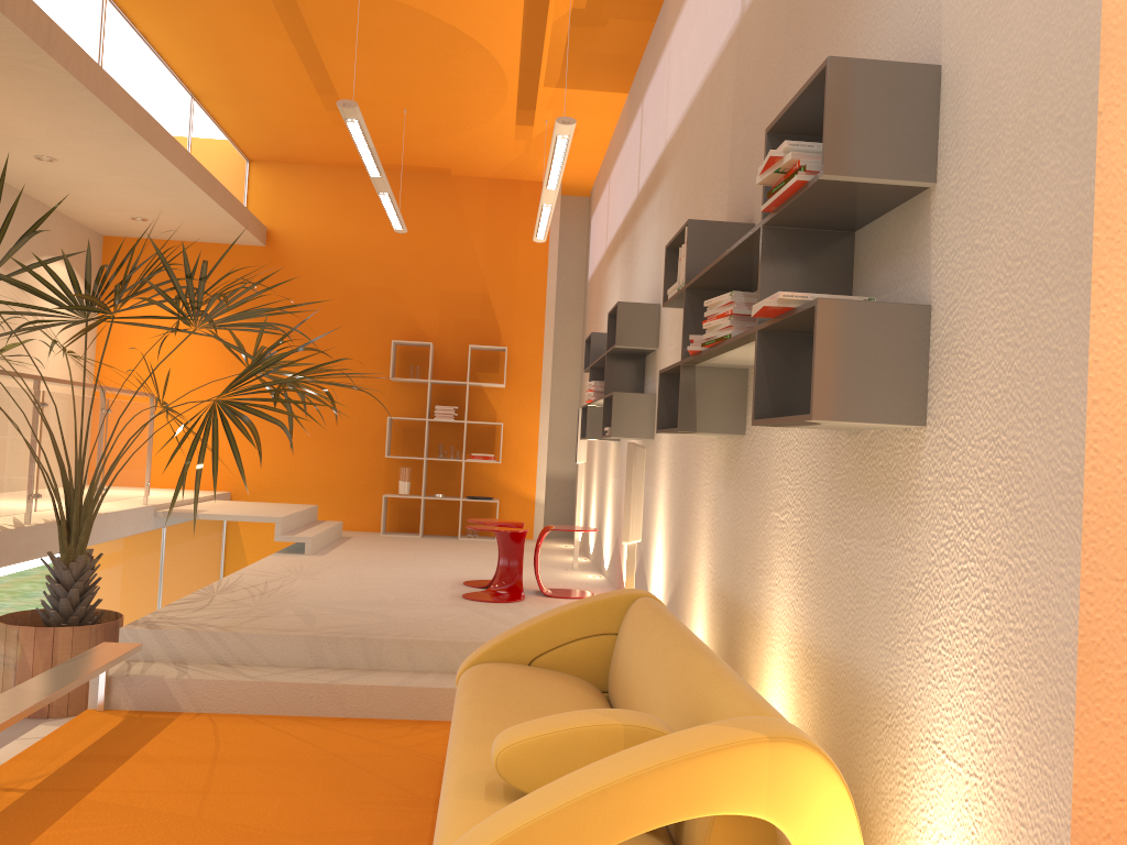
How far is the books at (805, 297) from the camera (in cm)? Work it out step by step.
Opposite edges: (756, 304), (875, 298)
Actual size ≈ 28.5 cm
Apparent size = √((875 - 756)² + (304 - 298)²) = 119 px
Focal length ≈ 980 px
Depth = focal length × actual size / apparent size = 980 × 28.5 / 119 = 234.7 cm
